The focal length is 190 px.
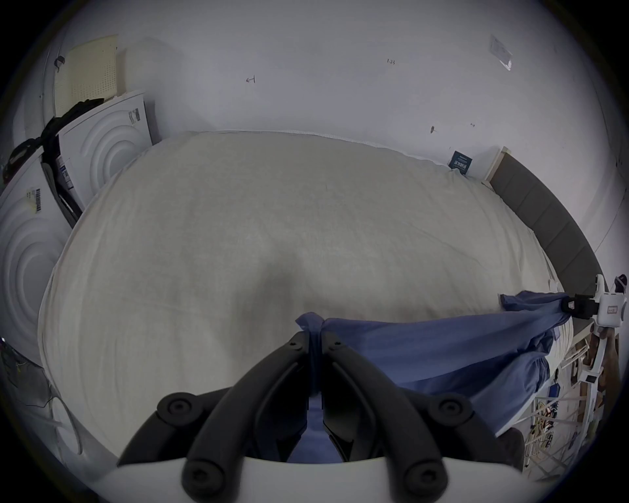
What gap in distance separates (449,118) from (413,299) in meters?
1.097

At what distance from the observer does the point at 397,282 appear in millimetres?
285

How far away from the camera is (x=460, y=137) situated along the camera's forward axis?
0.747 metres

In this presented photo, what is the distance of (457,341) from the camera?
14.1cm

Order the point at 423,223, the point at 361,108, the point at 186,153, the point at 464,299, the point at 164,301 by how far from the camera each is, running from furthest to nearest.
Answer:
the point at 361,108 → the point at 186,153 → the point at 423,223 → the point at 464,299 → the point at 164,301

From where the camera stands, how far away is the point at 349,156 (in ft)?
1.948

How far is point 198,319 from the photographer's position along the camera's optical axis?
20.6 cm

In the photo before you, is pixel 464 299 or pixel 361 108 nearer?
pixel 464 299

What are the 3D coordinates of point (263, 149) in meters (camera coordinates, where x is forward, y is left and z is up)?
(0.543, 0.171, 0.341)

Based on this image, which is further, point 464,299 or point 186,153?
point 186,153

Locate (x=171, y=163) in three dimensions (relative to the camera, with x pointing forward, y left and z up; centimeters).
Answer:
(45.1, 47.7, 29.6)

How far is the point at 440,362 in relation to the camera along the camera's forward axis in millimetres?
136

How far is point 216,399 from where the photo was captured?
1.89 inches

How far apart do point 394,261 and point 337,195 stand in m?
0.197

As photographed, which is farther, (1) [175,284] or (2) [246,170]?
(2) [246,170]

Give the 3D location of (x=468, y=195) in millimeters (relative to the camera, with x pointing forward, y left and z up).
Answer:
(615, -681, 254)

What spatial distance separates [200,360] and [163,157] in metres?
0.712

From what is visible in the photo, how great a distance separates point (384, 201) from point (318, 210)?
17.7 centimetres

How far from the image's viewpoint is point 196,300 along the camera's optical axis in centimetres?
22.0

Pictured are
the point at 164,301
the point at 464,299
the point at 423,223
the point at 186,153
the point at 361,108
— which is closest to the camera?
the point at 164,301

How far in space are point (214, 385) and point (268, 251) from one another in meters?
0.209

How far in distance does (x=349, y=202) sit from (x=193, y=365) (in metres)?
0.406

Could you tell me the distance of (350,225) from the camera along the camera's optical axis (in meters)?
0.350
